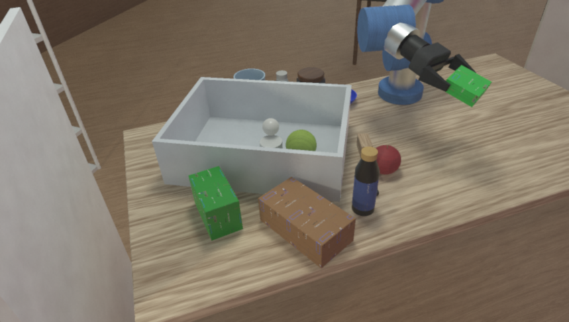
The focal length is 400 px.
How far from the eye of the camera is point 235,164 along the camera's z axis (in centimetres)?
84.1

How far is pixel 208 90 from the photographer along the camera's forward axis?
1.083m

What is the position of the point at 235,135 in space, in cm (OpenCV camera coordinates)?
(-13.0, -6.8, 106.0)

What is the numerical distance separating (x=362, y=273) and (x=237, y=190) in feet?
2.409

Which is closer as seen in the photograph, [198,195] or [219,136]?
[198,195]

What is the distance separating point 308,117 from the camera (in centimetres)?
107.8

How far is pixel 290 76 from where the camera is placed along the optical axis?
104.33 inches

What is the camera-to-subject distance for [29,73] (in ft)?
2.690

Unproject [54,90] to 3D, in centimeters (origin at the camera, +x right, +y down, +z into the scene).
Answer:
(-55.9, -17.0, 97.2)

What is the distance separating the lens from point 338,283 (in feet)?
4.563

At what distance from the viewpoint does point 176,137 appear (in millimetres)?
935

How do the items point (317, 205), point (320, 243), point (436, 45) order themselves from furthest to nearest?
point (436, 45) → point (317, 205) → point (320, 243)

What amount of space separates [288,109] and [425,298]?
2.608ft

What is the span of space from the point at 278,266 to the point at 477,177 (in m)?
0.499

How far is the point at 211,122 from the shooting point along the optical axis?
1114mm

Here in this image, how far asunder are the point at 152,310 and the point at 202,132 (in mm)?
524

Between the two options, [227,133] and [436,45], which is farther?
[227,133]
